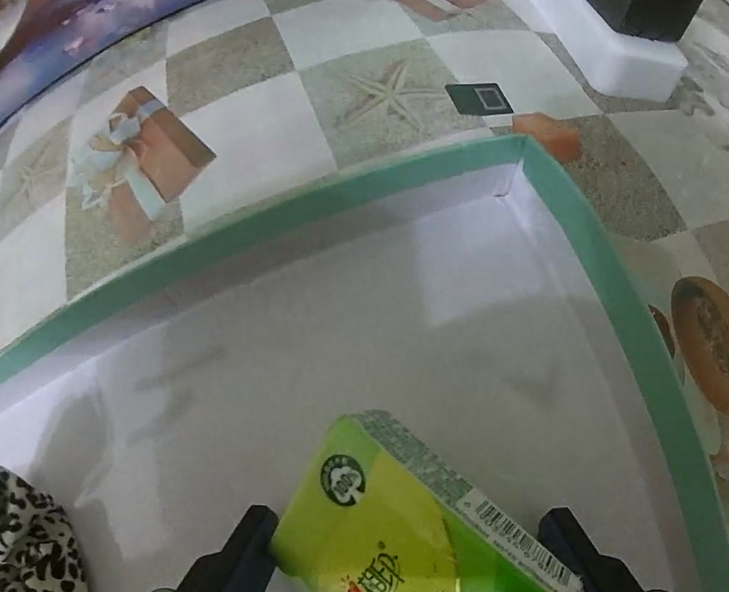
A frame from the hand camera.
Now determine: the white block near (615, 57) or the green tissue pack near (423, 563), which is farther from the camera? the white block
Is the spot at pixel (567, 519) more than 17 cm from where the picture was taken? no
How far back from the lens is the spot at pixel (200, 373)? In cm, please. 13.6 cm
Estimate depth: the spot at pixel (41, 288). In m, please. 0.164 m
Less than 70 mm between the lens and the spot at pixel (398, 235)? no
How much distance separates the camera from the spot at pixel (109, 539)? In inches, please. 4.6 in
